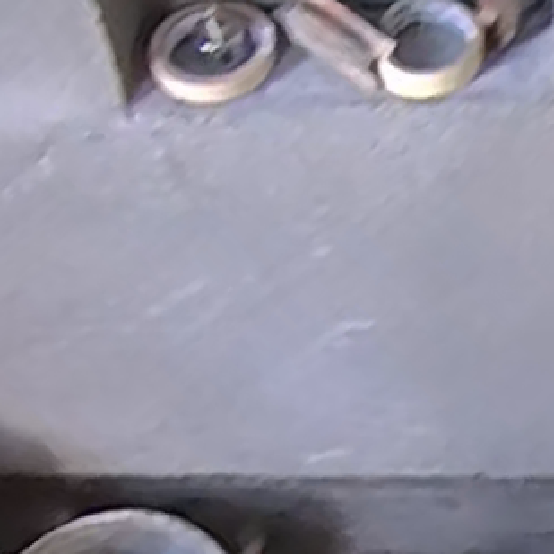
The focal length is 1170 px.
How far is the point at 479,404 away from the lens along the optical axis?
121.7 centimetres

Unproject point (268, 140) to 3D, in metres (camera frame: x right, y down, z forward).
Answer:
(-0.007, -0.109, 0.928)

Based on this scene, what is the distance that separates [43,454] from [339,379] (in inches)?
13.77

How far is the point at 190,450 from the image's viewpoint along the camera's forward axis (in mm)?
1315

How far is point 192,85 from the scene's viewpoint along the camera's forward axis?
0.90 m

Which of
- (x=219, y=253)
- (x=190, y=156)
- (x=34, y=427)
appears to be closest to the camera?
(x=190, y=156)

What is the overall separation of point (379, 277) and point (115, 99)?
0.30 meters

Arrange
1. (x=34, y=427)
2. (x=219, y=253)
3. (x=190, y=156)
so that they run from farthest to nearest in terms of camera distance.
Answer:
(x=34, y=427)
(x=219, y=253)
(x=190, y=156)

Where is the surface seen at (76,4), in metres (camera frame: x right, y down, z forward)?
(-0.145, -0.197, 0.831)

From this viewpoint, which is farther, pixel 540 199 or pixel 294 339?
pixel 294 339

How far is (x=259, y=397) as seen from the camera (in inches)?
48.42

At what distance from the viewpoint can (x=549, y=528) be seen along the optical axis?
1419 millimetres

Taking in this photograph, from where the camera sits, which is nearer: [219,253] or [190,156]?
[190,156]

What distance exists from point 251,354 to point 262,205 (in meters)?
0.23

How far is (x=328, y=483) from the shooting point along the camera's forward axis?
1365mm

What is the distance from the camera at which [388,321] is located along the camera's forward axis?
110.8cm

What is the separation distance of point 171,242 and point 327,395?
273 mm

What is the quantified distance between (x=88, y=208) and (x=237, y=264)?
0.14 metres

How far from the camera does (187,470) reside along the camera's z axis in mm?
1339

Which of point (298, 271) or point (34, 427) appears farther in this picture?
point (34, 427)

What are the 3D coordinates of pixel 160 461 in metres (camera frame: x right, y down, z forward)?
(-0.130, 0.205, 1.326)

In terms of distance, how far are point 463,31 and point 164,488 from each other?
688 mm

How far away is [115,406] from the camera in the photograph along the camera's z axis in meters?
1.25
